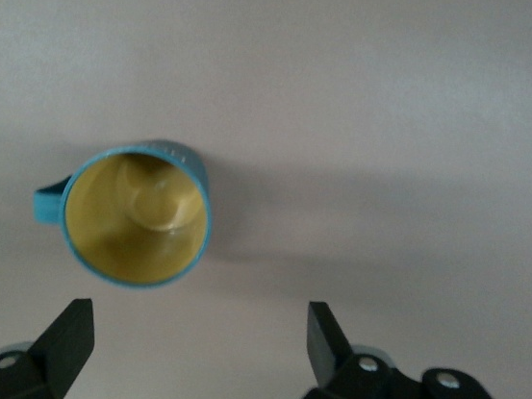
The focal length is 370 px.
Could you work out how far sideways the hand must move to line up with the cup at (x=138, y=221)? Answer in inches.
left by 2.4

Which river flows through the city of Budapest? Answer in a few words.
The Danube

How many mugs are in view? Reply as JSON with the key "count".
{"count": 1}

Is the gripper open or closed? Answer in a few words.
It is open.

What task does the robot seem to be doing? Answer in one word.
Grasping

